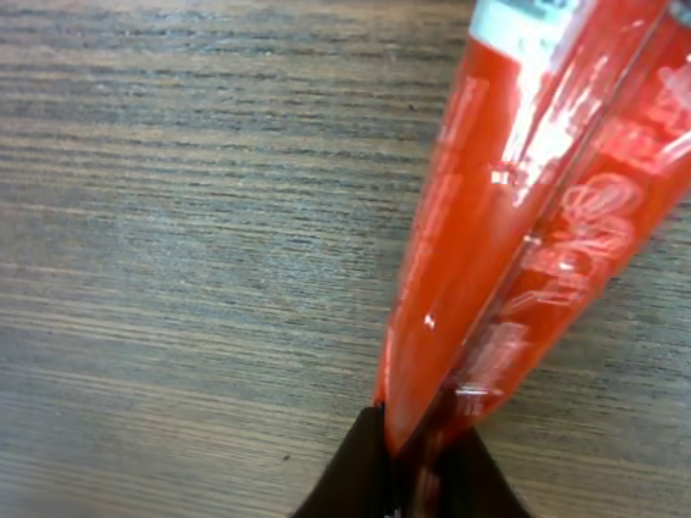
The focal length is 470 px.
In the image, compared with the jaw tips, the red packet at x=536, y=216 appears higher.
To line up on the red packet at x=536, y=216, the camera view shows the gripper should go up.
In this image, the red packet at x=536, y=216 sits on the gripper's right.
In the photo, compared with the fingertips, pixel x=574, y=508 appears lower.
